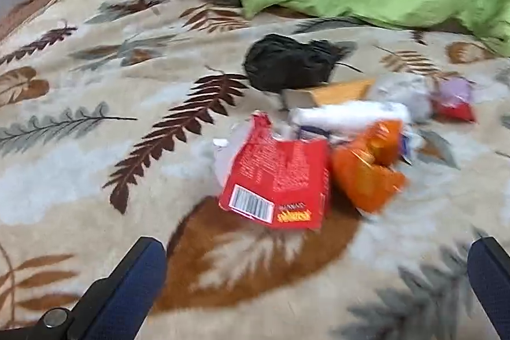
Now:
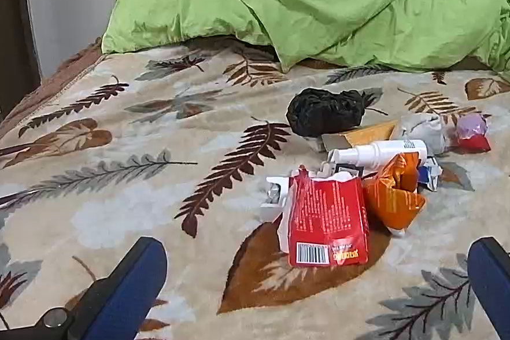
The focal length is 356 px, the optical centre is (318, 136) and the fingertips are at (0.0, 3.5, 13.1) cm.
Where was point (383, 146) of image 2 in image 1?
[356, 108]
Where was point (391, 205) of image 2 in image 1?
[365, 184]
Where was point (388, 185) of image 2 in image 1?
[363, 160]
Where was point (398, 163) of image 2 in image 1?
[376, 132]
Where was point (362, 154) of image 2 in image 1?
[331, 115]
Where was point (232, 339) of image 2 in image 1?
out of view
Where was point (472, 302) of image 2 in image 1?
[456, 308]
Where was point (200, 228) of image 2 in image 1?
[132, 201]
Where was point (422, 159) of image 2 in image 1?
[402, 127]
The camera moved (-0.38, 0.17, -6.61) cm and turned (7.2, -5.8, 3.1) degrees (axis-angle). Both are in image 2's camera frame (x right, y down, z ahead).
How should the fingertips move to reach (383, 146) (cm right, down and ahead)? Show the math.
Same point in image 1: (356, 108)
Lens distortion: small
Corrected for the turn = (356, 108) rotated by (-7.2, 5.8, -3.1) degrees = (392, 150)
Disparity in x = 392 - 383 = 9 px, too small to triangulate
Estimated depth ≈ 36.2 cm
Right of the camera = (x - centre x) × depth / focal length = (383 - 318) × 36.2 / 356 = 6.6 cm
Down from the camera = (y - centre y) × depth / focal length = (146 - 136) × 36.2 / 356 = 1.0 cm
Offset = (right, down, depth) - fingertips = (6.6, 1.0, 36.2) - (0.0, 3.5, 13.1) = (6.6, -2.5, 23.1) cm
Between the fingers? no
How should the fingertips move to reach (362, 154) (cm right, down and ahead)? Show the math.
Same point in image 1: (331, 115)
Lens distortion: small
Corrected for the turn = (331, 115) rotated by (-7.2, 5.8, -3.1) degrees = (367, 158)
Disparity in x = 367 - 362 = 5 px, too small to triangulate
Estimated depth ≈ 35.8 cm
Right of the camera = (x - centre x) × depth / focal length = (362 - 318) × 35.8 / 356 = 4.4 cm
Down from the camera = (y - centre y) × depth / focal length = (154 - 136) × 35.8 / 356 = 1.8 cm
Offset = (right, down, depth) - fingertips = (4.4, 1.8, 35.8) - (0.0, 3.5, 13.1) = (4.4, -1.7, 22.7) cm
Between the fingers? no
